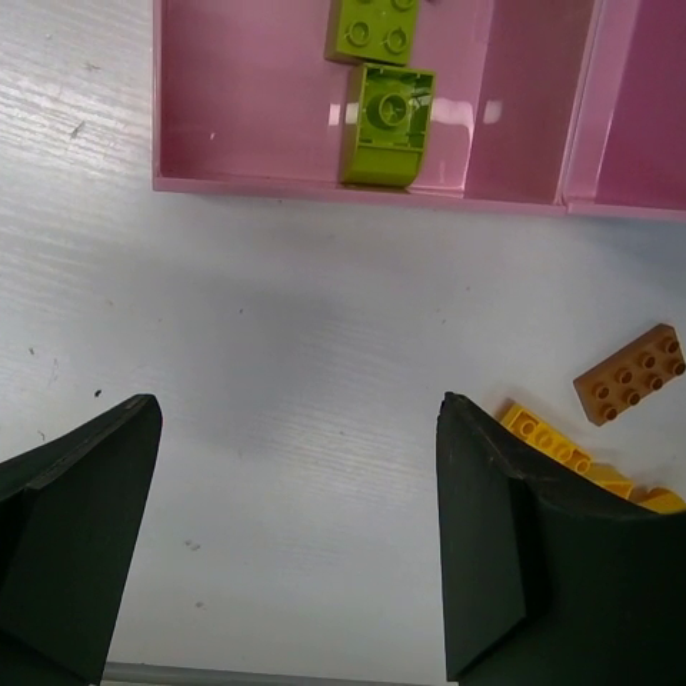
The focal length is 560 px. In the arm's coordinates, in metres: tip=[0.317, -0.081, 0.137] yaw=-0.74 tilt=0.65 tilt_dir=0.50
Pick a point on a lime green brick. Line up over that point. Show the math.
Lime green brick: at (370, 29)
Spot straight below the gripper: (224, 313)
Error right in the image: about 0.058 m
Error up in the image: about 0.119 m
Image right, in the arm's axes = (cos(yaw), sin(yaw)) = (cos(-0.74), sin(-0.74)) = (0.738, -0.674)
Image up, in the arm's axes = (-sin(yaw), cos(yaw)) = (0.674, 0.738)
Move = error right * image right + error up * image up = 0.058 * (0.738, -0.674) + 0.119 * (0.674, 0.738) = (0.123, 0.049) m
Target = tip + move = (0.317, -0.081) + (0.123, 0.049) = (0.440, -0.032) m
Distance to move = sqrt(0.123^2 + 0.049^2) = 0.132 m
Lined up before moving (within 0.02 m)? 0.132 >= 0.02, so no
